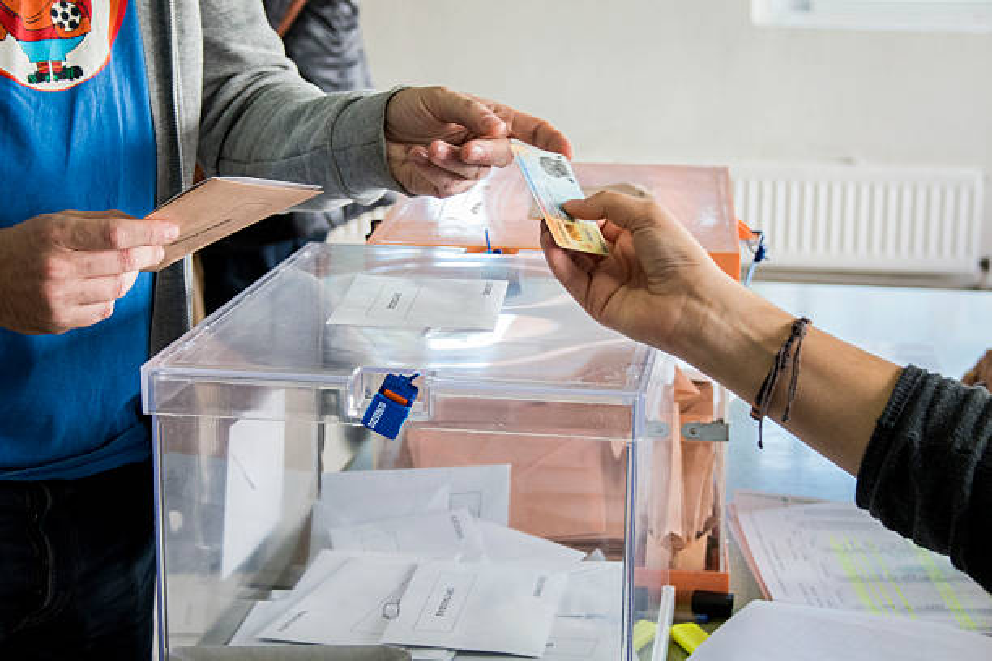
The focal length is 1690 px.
Q: How long is the plastic ballot box lid at (x=522, y=216), as best you can tell? [m] Round it. Use a full sentence.
A: The estimated length of the plastic ballot box lid at (x=522, y=216) is 0.4 m.
Q: Which object has the greater depth, the plastic ballot box lid at (x=522, y=216) or the beaded bracelet at (x=775, y=373)? Use a full sentence.
A: From the camera's viewpoint, the farther of the plastic ballot box lid at (x=522, y=216) and the beaded bracelet at (x=775, y=373) is the plastic ballot box lid.
Q: The beaded bracelet at (x=775, y=373) length? [m] Round it. Use a full sentence.
A: At full length, the beaded bracelet at (x=775, y=373) measures close to 0.1 m.
Q: Tell me how far into the scene the white paper ballot inside box at (x=422, y=490) sits, measured from the camera. [m] Round it. Use a full sentence.
A: The image puts the white paper ballot inside box at (x=422, y=490) at a depth of 1.5 m.
